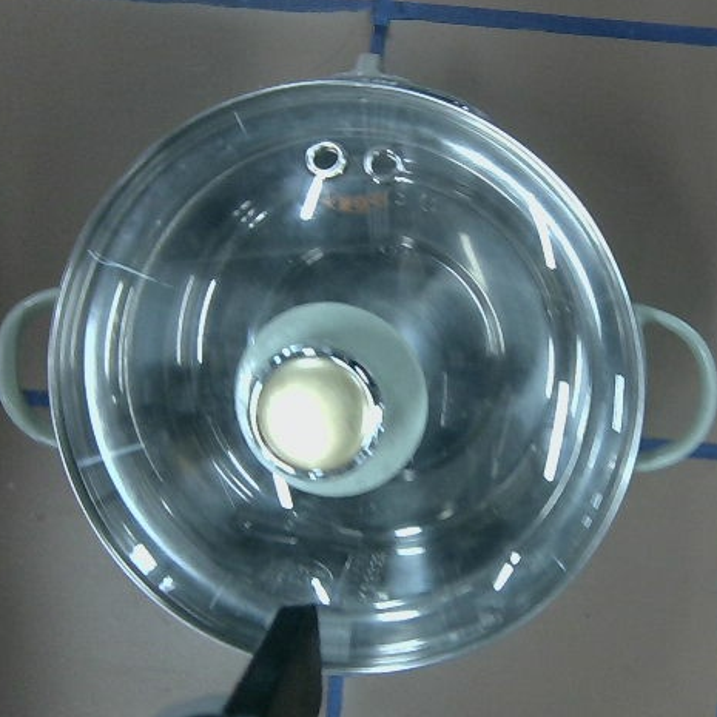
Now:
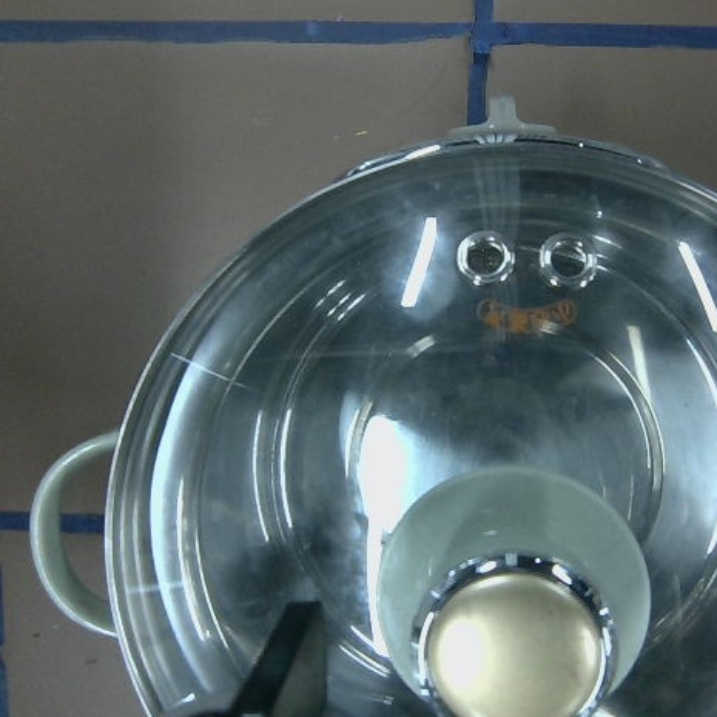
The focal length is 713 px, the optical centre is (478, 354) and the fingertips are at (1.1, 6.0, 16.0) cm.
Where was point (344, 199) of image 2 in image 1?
[235, 116]
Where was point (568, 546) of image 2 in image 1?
[369, 358]
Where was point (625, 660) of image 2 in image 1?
[406, 442]
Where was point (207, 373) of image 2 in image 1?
[130, 247]
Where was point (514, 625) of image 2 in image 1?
[321, 392]
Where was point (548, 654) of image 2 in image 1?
[339, 414]
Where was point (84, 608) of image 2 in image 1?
[33, 423]
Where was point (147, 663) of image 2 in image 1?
[75, 456]
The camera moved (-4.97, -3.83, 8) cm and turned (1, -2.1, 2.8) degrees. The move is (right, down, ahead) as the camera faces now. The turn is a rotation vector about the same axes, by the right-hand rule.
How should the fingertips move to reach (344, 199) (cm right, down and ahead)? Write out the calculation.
Match in image 1: (235, 116)
Lens distortion: small
With the camera's turn undone = (235, 116) rotated by (-1, 2.1, -2.8) degrees = (254, 144)
Disparity in x = 254 - 344 = -90 px
Pixels from centre = 254 - 478 = -224 px
Depth = (focal length · move right - pixels from centre · move ahead) / disparity = (713 · (-4.97) - (-224) · 8) / (-90) = (-3543.61 - (-1792)) / (-90) = -1751.61 / (-90) = 19.5 cm
Right of the camera = (x - centre x) · depth / focal length = (344 - 478) · 19.5 / 713 = -3.7 cm
Down from the camera = (y - centre y) · depth / focal length = (199 - 354) · 19.5 / 713 = -4.2 cm
From the fingertips = (right, down, depth) - fingertips = (-3.7, -4.2, 19.5) - (1.1, 6.0, 16.0) = (-4.8, -10.2, 3.5) cm
Would closing now pinch that exact spot? no
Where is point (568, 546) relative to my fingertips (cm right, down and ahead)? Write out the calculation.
Match in image 1: (369, 358)
Lens distortion: small
With the camera's turn undone = (369, 358) rotated by (-1, 2.1, -2.8) degrees = (396, 375)
Disparity in x = 396 - 568 = -172 px
Pixels from centre = 396 - 478 = -82 px
Depth = (focal length · move right - pixels from centre · move ahead) / disparity = (713 · (-4.97) - (-82) · 8) / (-172) = (-3543.61 - (-656)) / (-172) = -2887.61 / (-172) = 16.8 cm
Right of the camera = (x - centre x) · depth / focal length = (568 - 478) · 16.8 / 713 = 2.1 cm
Down from the camera = (y - centre y) · depth / focal length = (546 - 354) · 16.8 / 713 = 4.5 cm
From the fingertips = (right, down, depth) - fingertips = (2.1, 4.5, 16.8) - (1.1, 6.0, 16.0) = (1.0, -1.5, 0.8) cm
Would closing now pinch that exact spot? maybe
